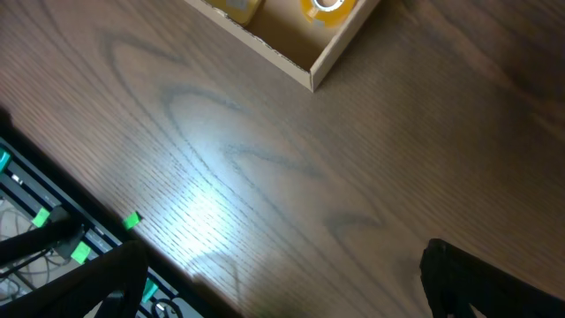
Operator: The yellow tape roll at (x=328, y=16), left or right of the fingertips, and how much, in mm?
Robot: 46 right
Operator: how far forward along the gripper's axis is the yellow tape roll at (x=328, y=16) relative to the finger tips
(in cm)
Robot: 23.9
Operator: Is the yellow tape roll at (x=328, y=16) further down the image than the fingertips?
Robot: no
